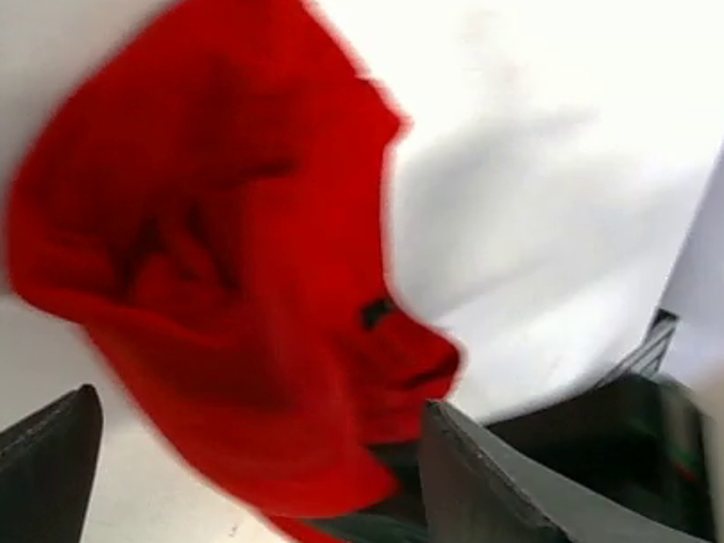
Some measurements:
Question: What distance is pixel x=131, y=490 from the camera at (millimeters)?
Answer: About 228 mm from the camera.

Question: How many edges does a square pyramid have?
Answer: Eight edges

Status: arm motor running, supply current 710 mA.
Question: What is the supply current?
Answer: The supply current is 710 mA.

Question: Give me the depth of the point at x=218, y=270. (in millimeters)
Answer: I'd say 197 mm.

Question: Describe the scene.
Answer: A crumpled red cloth lies on a pale surface, with dark gripper fingers at the bottom edge. A blurry dark object is at the lower right, and the rest of the background is mostly white.

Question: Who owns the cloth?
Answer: I can't tell from the photo who owns it.

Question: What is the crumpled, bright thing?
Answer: It is a piece of red fabric.

